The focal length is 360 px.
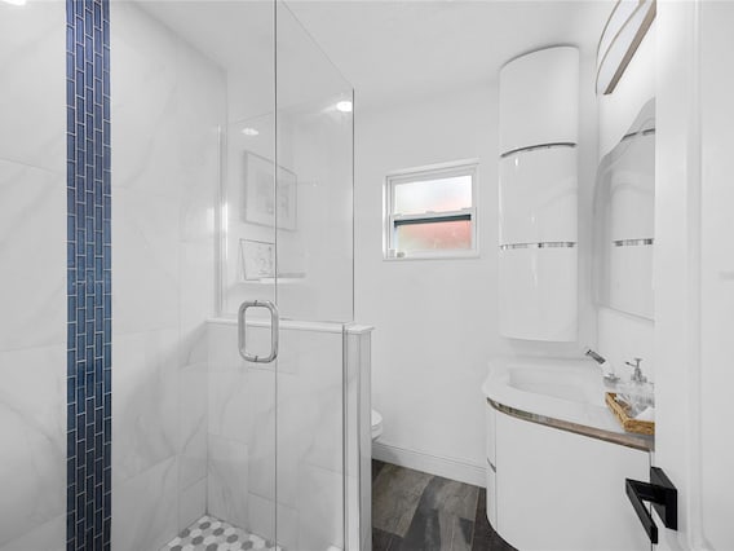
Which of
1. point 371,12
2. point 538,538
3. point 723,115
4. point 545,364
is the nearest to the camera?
point 723,115

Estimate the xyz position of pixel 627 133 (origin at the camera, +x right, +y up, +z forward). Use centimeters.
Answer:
(112, 61, 161)

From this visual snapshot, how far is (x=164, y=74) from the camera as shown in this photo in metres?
1.21

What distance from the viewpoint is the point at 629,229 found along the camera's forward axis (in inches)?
62.7

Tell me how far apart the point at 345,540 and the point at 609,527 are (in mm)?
972

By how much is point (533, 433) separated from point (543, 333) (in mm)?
734

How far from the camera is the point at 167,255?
4.02ft

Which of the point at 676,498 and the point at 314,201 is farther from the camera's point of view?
the point at 314,201

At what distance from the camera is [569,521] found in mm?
1335

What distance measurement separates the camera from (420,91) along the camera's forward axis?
2.40m

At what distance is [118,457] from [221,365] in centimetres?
41

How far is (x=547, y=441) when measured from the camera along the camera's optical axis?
1.38 m

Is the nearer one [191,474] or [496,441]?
[191,474]

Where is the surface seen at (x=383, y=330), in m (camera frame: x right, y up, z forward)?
(0.11, -0.40, 2.61)

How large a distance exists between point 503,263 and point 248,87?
1608 millimetres

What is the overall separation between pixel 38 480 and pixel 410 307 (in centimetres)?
201

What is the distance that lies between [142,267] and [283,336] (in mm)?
530

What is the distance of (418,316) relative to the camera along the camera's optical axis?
2510mm

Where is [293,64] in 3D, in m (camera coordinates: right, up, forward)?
(-0.27, 0.78, 1.33)

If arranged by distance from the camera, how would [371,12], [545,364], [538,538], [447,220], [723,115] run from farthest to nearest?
[447,220] > [545,364] > [371,12] > [538,538] > [723,115]

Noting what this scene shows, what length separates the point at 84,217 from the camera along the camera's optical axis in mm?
1046

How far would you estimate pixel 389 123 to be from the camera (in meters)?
2.62
